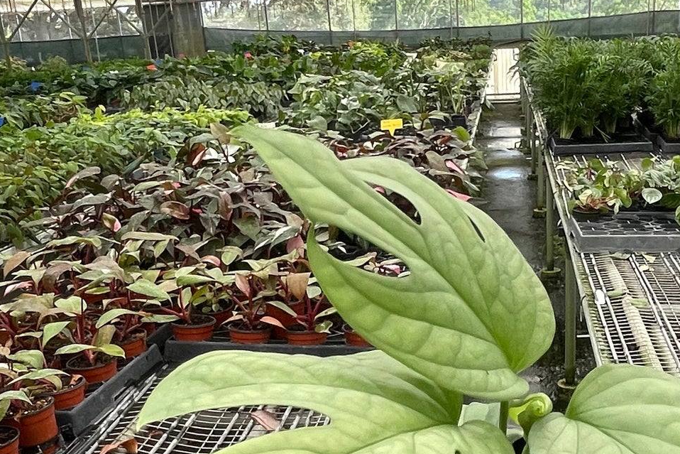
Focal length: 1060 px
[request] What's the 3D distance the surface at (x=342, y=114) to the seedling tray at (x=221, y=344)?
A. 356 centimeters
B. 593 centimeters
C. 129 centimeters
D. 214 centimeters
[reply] D
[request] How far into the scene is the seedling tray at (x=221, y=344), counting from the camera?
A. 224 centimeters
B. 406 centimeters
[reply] A
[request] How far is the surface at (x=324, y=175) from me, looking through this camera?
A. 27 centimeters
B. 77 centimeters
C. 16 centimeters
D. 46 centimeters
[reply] B
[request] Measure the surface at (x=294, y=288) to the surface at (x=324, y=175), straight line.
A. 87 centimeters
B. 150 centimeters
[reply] B
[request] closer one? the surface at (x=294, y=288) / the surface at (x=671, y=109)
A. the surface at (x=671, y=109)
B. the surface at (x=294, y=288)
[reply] B
